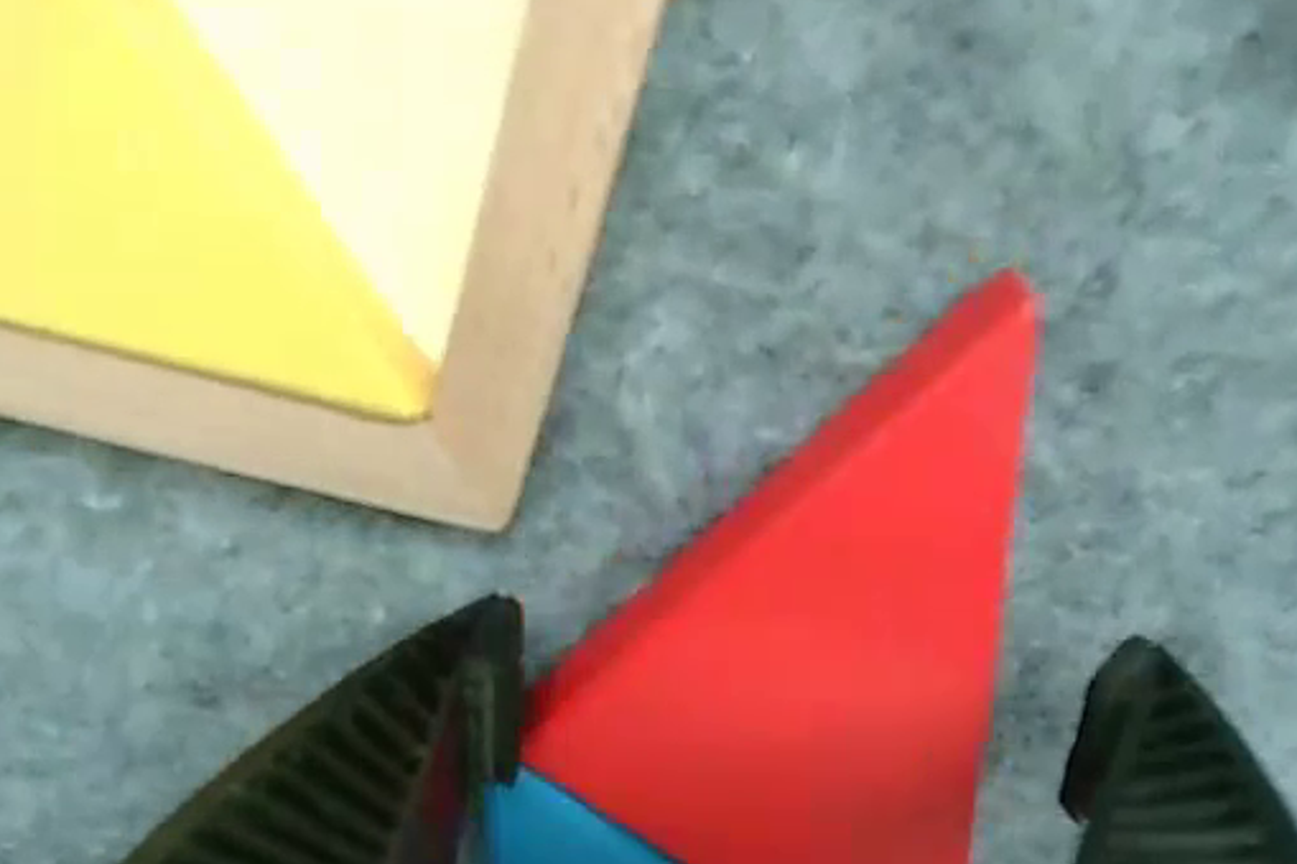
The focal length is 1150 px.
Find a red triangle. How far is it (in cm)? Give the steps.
Location: (778, 709)
Edge pixels: (633, 597), (996, 647)
Size in pixels = sqrt((996 - 633)**2 + (647 - 597)**2) = 366 px
Real size ~ 3.5 cm
Depth = focal length * real size / size in pixels = 1150 * 3.5 / 366 = 11.0 cm
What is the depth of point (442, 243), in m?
0.10
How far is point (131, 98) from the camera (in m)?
0.09
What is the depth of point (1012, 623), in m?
0.12
